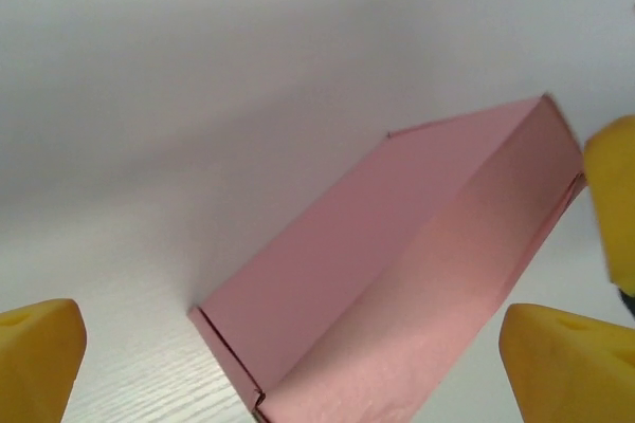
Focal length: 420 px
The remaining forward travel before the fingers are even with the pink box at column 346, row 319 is 2.2 centimeters.
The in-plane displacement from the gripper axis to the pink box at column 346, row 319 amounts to 1.4 centimeters to the right and 2.2 centimeters down.
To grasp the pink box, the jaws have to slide right.
